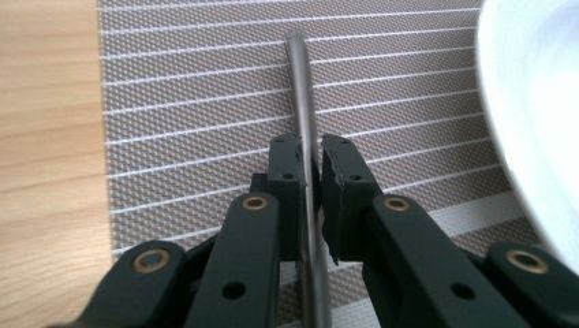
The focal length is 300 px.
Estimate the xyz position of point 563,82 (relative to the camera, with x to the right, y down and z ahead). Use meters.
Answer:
(0.133, -0.040, 0.143)

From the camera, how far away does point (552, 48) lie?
13.7 centimetres

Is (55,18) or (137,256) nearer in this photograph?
(137,256)

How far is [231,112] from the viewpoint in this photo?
0.119 meters

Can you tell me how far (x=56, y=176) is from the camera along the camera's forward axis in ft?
0.328

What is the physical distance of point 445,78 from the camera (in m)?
0.143

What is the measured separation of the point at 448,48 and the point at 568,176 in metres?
0.079

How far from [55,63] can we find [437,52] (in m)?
0.170

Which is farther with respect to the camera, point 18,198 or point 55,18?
point 55,18

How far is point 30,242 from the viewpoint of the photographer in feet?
0.302

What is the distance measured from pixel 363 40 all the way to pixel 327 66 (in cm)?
2.6

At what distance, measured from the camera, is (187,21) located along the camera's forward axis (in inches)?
5.16

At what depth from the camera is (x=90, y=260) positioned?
0.305 feet

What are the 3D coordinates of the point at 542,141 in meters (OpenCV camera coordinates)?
(0.112, -0.010, 0.130)

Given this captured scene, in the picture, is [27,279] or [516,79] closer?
[27,279]

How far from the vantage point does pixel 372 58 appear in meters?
0.140

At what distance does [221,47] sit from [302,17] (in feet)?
0.141

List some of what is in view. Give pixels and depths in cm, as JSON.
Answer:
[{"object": "striped placemat", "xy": [191, 103], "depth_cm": 11.7}, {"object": "thin metal utensil handle", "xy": [305, 103], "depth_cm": 10.5}, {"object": "white plate", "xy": [540, 103], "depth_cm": 13.5}]
